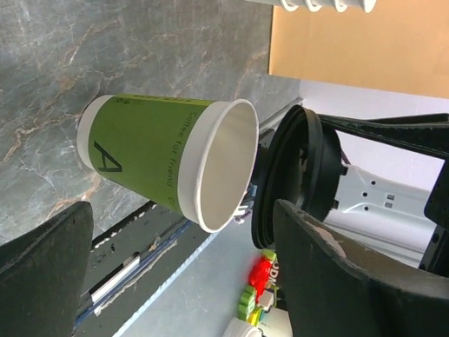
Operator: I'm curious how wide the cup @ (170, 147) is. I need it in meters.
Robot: 0.069 m
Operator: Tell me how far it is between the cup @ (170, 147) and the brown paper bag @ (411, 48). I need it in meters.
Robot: 0.415 m
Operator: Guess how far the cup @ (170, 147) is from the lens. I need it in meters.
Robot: 0.222 m
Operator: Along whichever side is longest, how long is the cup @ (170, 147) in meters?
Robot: 0.127 m
